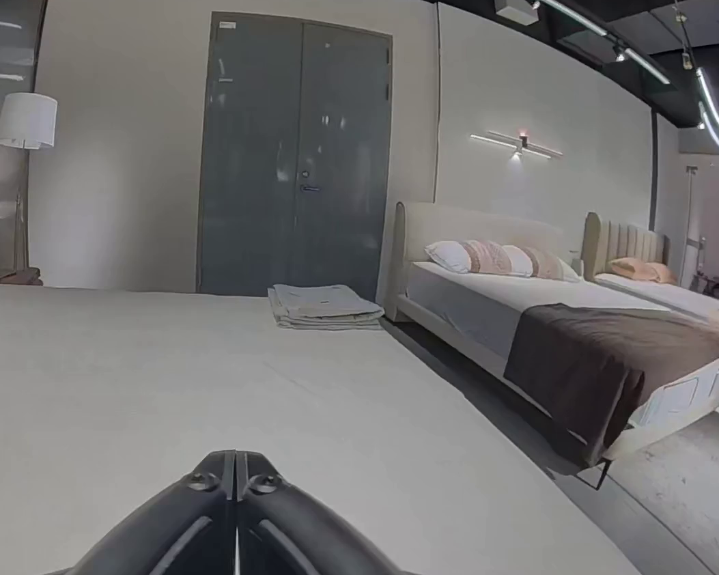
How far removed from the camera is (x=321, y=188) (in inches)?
113.29

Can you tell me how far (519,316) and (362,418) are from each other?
1.390 m

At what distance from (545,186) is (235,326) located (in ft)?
11.800

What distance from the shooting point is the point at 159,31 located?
2203 mm

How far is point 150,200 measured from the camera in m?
2.449

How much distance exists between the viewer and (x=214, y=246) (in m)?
2.686

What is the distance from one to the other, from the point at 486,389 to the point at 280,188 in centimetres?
194.8

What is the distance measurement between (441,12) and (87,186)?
3.312m

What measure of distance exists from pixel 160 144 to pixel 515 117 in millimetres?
3110

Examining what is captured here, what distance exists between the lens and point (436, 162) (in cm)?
315.4

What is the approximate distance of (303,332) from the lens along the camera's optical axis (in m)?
0.999

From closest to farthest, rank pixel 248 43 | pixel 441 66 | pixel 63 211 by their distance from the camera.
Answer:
pixel 63 211 → pixel 248 43 → pixel 441 66

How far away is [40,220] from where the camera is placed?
214.6cm

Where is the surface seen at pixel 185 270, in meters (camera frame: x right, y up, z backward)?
(-1.270, 0.126, -2.643)

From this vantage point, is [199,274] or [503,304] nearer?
[503,304]

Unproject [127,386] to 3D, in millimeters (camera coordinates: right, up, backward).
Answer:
(-386, -175, -560)

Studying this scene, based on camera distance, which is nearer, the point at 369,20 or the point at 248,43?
the point at 248,43

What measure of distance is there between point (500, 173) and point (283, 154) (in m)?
1.966

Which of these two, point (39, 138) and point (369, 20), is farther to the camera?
point (369, 20)

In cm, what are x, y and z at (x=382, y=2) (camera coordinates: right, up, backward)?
(35.5, 236.1, -273.8)

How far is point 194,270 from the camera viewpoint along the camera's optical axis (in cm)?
267.0

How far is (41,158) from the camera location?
206.4 centimetres

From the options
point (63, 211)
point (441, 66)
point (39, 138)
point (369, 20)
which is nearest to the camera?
point (39, 138)
